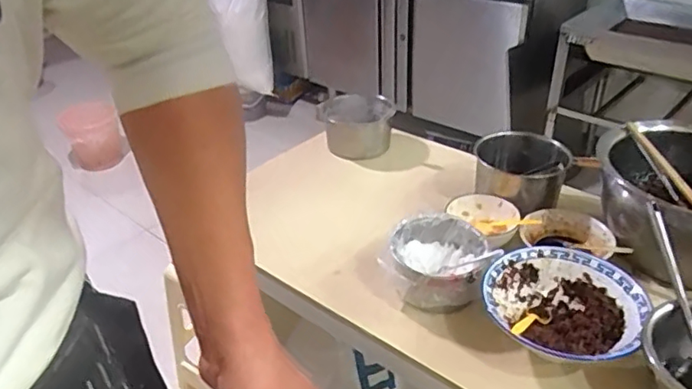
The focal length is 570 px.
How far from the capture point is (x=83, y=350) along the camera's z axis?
15.13 inches

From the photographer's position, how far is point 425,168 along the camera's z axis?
1090mm

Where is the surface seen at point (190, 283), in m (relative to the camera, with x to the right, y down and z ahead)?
(-0.109, 0.062, 0.397)

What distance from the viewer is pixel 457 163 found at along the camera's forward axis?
1071mm

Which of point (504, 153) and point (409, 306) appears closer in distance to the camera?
point (409, 306)

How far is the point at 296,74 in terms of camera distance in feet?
8.834

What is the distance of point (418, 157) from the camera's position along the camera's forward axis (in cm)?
112.3

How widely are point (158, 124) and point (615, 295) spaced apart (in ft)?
1.957

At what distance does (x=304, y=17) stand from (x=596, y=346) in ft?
6.583

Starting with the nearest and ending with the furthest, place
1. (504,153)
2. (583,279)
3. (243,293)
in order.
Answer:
(243,293) → (583,279) → (504,153)

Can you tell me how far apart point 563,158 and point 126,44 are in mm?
769

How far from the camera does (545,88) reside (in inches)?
70.63

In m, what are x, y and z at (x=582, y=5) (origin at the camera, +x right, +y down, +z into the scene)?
(0.720, -0.573, 1.720)

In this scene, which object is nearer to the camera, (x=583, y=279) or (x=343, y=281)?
(x=583, y=279)

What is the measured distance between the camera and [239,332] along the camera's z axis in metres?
0.377

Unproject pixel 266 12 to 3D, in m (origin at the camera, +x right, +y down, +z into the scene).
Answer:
(-0.356, -0.816, 2.542)

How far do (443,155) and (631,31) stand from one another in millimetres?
944

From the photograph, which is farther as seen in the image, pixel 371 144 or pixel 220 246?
pixel 371 144

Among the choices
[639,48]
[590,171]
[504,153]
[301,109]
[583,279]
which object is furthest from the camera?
[301,109]

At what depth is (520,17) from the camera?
1.755 m

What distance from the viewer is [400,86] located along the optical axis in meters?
2.182

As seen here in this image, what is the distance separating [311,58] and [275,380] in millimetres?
2263

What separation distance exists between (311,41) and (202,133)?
83.78 inches
